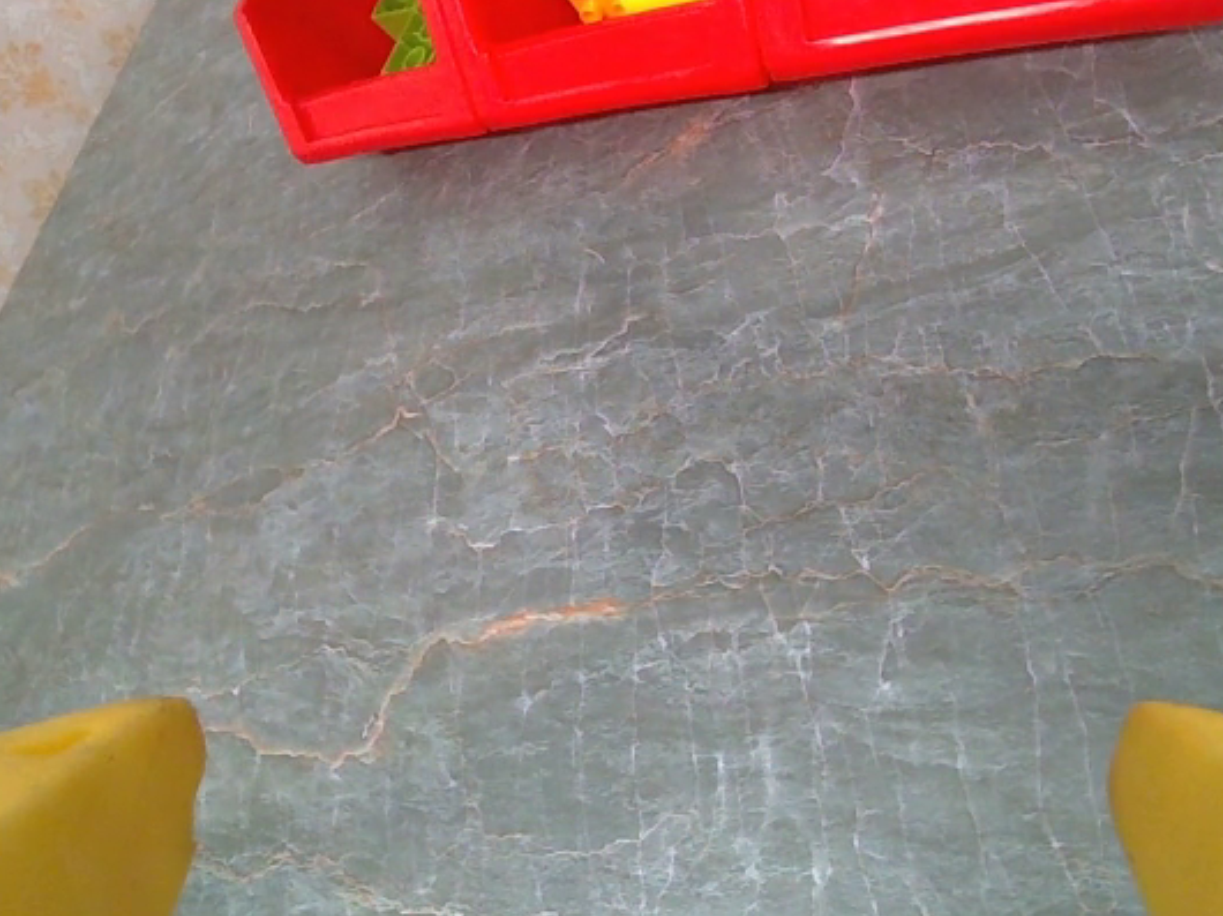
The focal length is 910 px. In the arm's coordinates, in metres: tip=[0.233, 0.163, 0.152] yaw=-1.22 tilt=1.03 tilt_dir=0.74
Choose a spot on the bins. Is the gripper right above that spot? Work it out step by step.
Bins: pixel (972, 1)
Where the gripper would land: (993, 799)
Error right in the picture ~ 0.035 m (as if seen from straight overhead; perspective puts the point's pixel left of the landing spot)
Error up in the picture ~ 0.193 m
Picture right, in the arm's axes = (cos(yaw), sin(yaw)) = (cos(-1.22), sin(-1.22)) = (0.344, -0.939)
Picture up, in the arm's axes = (-sin(yaw), cos(yaw)) = (0.939, 0.344)
Move = error right * picture right + error up * picture up = 0.035 * (0.344, -0.939) + 0.193 * (0.939, 0.344) = (0.193, 0.034) m
New position = tip + move = (0.233, 0.163) + (0.193, 0.034) = (0.426, 0.197) m
Length of the move = sqrt(0.193**2 + 0.034**2) = 0.196 m
Lined up (within 0.02 m)? 0.196 >= 0.02, so no
